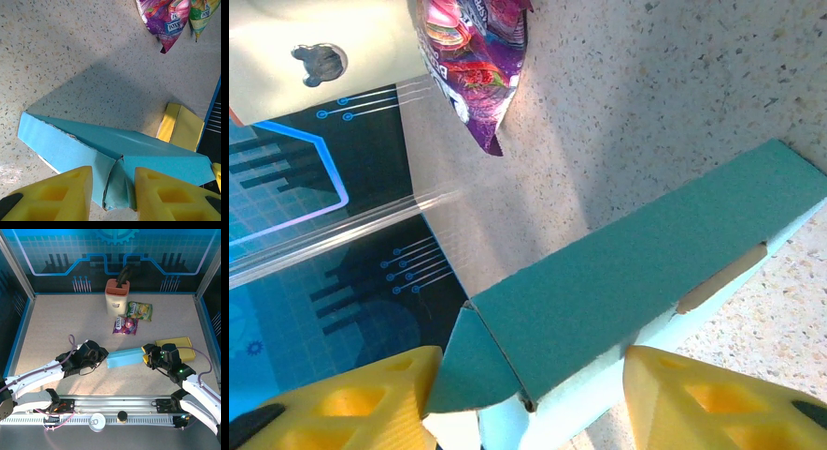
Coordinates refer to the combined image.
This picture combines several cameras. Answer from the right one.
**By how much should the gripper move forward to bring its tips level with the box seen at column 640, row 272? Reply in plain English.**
Measured along the approach axis, the fingertips are short of the box seen at column 640, row 272 by 1.2 cm.

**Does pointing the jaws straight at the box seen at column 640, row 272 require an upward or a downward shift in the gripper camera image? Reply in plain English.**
To aim directly at the box seen at column 640, row 272, the end effector must shift, in its own camera frame, up.

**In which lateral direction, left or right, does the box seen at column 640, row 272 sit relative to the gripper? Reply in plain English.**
In the photo, the box seen at column 640, row 272 is found to the right of the gripper.

